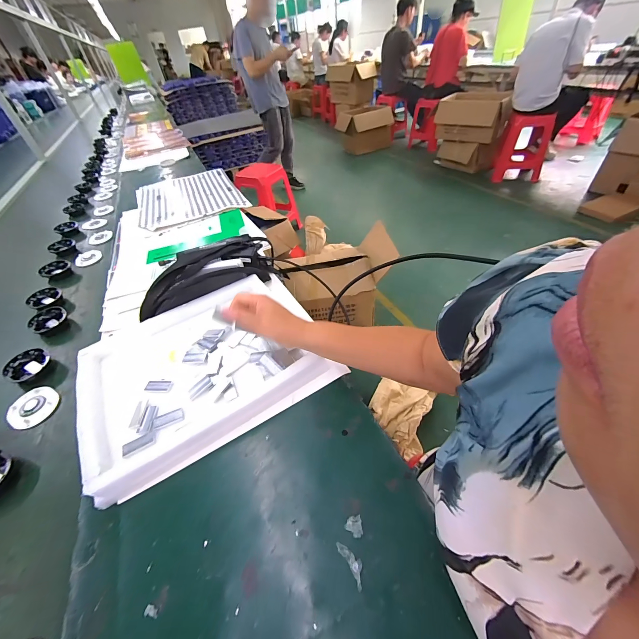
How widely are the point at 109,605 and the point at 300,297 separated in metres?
1.053

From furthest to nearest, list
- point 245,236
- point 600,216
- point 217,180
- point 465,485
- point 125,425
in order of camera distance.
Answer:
point 600,216
point 217,180
point 245,236
point 125,425
point 465,485

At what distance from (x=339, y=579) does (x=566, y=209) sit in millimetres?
2661

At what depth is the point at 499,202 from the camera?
2205 millimetres

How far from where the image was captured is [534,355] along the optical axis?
0.163 m

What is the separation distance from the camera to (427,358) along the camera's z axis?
38.1 cm

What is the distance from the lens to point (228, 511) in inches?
13.95

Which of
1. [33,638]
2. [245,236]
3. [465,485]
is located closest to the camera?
[465,485]

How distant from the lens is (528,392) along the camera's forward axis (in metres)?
0.170

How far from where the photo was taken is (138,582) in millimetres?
316

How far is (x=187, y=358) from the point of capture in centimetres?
49.8

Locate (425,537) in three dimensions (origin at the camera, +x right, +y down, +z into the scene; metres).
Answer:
(0.116, 0.238, 0.309)

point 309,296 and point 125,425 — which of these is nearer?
point 125,425

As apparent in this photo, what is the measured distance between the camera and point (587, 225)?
73.97 inches

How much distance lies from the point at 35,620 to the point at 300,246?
1640mm

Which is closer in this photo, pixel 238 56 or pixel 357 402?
pixel 357 402

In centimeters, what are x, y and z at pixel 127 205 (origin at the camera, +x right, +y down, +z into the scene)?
(-76.1, -45.5, 112.5)

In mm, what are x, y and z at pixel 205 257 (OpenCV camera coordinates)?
(-255, -138, 632)

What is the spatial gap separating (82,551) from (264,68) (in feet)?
8.757

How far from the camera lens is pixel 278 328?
16.17 inches

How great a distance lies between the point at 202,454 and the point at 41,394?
1.189 feet

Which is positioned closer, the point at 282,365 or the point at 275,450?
the point at 275,450

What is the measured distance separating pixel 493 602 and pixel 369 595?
16.4 centimetres
